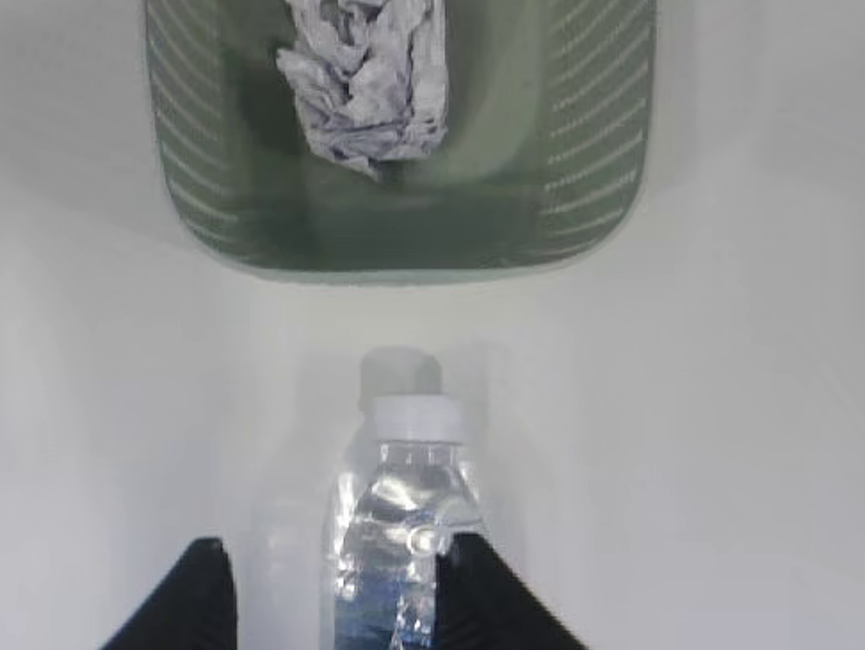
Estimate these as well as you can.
<question>If the gripper were to line up with the basket at [399, 232], would it shift left or right?</question>
<answer>Right</answer>
<question>Would the basket at [399, 232] remain out ahead of the end effector after it moves 400 mm forward? (Y/N)</question>
<answer>N</answer>
